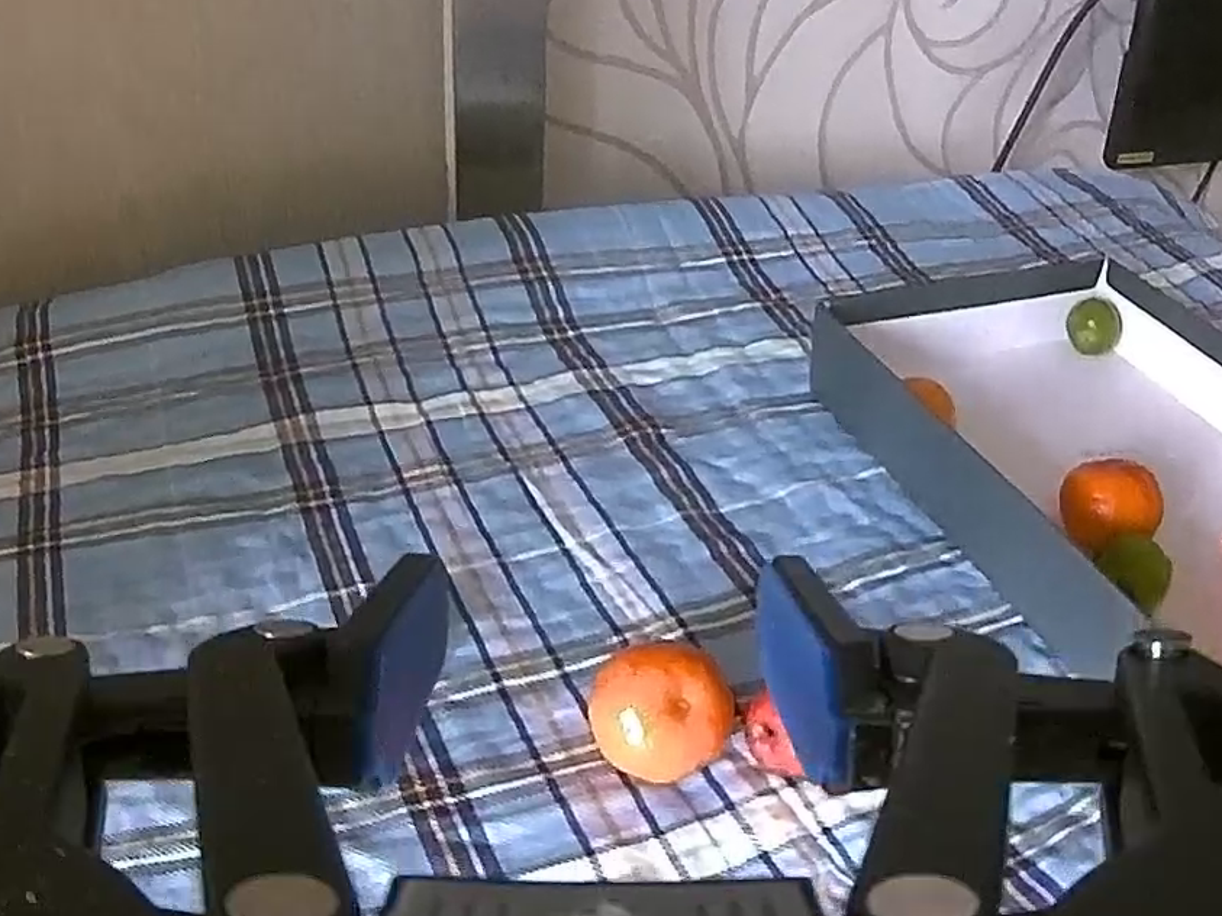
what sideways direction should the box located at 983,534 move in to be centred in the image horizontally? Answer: left
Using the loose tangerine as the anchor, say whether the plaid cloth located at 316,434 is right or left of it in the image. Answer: left
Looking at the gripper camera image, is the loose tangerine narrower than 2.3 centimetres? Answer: no
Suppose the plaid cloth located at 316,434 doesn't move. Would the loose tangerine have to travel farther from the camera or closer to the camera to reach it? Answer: farther
